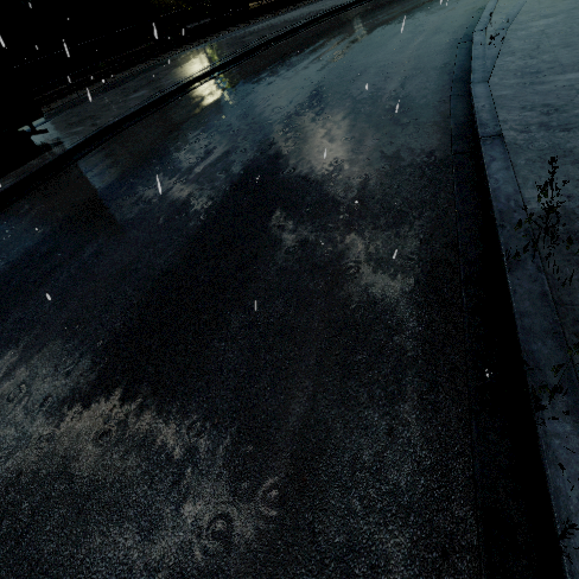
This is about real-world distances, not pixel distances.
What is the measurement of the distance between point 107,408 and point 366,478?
2.74m

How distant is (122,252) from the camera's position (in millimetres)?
6575

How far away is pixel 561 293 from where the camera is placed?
3095 mm

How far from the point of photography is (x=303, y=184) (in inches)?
257

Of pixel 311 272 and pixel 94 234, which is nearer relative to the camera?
pixel 311 272

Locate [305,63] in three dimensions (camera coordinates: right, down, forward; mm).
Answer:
(609, -8291, 13416)

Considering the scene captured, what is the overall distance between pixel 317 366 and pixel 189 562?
5.70 ft

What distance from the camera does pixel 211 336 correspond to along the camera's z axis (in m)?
4.44

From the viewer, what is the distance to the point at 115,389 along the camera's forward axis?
4.30 m

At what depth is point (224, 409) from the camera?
367 centimetres

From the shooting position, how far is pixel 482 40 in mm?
8858

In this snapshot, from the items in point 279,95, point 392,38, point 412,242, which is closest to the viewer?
point 412,242

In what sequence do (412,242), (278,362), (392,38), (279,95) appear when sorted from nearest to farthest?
1. (278,362)
2. (412,242)
3. (279,95)
4. (392,38)

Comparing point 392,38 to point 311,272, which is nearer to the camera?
point 311,272

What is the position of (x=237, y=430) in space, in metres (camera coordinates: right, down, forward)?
(-0.44, 1.22, 3.48)

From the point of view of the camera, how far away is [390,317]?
3.84m

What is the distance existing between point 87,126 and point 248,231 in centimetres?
1131

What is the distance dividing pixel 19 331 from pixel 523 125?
7.91 metres

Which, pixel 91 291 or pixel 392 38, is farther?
pixel 392 38

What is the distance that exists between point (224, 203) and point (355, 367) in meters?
4.37

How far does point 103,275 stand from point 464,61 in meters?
9.41

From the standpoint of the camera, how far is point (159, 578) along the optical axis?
2845mm

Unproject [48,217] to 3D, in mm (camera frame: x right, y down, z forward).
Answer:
(-5243, -1606, 8768)
